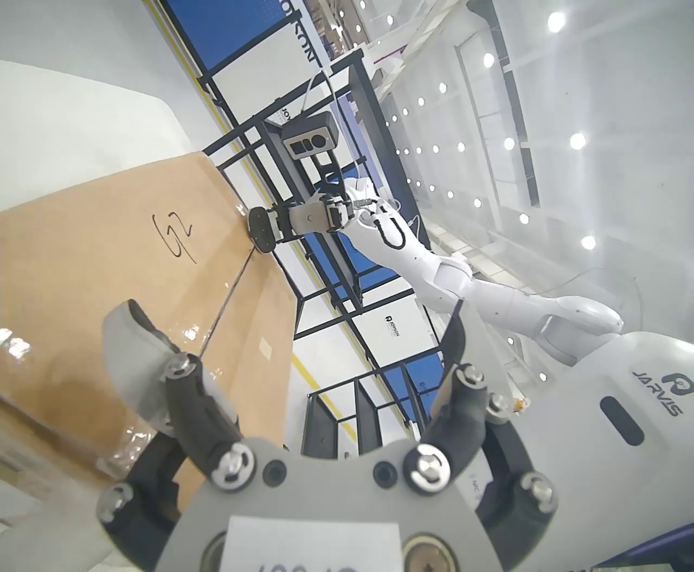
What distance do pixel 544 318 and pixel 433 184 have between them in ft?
19.838

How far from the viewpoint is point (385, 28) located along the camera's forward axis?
408.1 centimetres

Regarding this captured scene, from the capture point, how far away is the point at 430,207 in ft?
19.319

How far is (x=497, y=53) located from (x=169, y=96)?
4.622 m

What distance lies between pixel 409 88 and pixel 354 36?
1.397 meters

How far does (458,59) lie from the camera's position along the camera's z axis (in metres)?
4.024

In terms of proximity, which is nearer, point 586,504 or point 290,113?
point 586,504

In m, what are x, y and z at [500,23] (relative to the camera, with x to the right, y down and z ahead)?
(2.415, -3.816, 3.319)

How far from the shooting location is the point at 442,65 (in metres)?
4.324

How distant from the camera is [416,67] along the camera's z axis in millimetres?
4589

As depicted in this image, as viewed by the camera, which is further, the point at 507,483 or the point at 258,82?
the point at 258,82

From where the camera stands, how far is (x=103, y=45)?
1.384 m

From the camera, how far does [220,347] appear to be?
0.202 meters

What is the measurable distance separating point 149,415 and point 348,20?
594.4 centimetres

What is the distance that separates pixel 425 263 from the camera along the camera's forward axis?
1.681ft

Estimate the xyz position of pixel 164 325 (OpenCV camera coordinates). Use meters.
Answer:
(-0.104, 0.022, 0.159)

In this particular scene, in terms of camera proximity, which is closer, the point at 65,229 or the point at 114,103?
the point at 65,229

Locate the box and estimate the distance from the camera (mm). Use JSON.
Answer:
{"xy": [135, 255], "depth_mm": 160}
